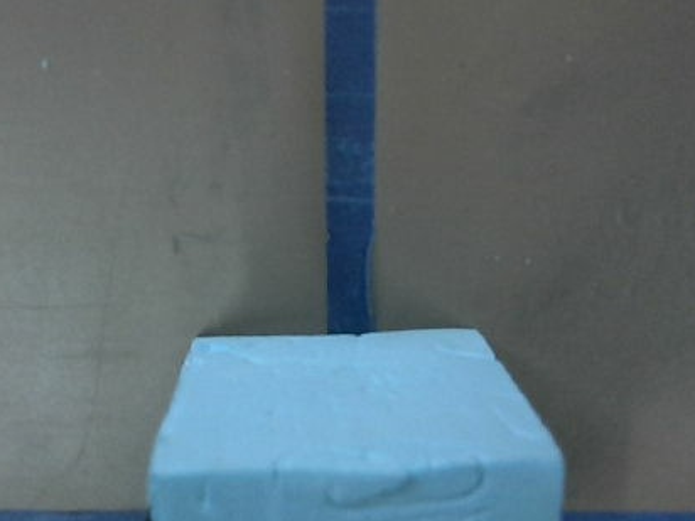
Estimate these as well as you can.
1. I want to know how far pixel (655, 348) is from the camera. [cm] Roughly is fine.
17
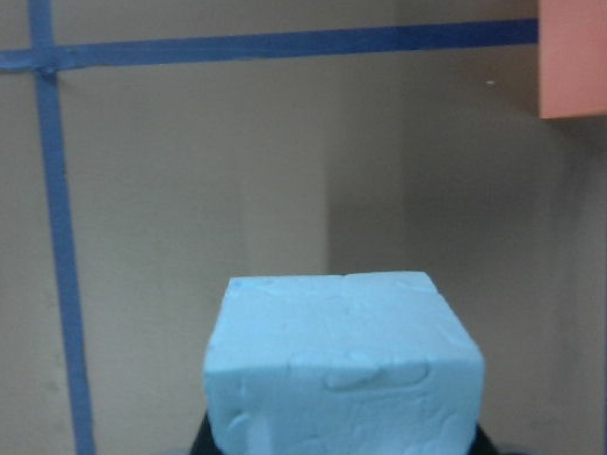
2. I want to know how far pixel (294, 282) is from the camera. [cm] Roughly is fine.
16
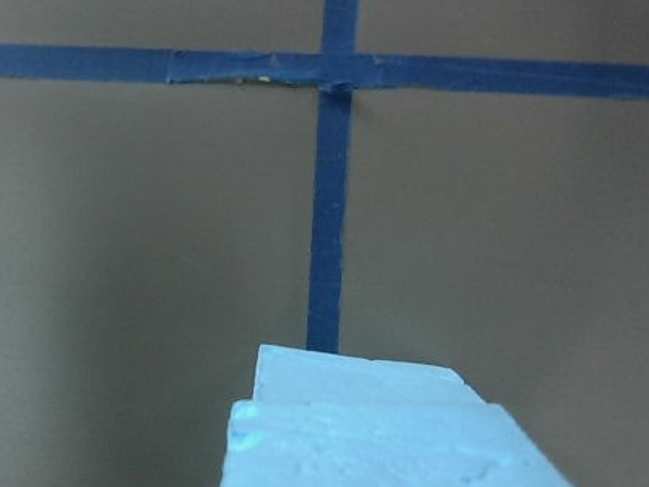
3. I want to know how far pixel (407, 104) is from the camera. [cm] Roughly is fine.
22
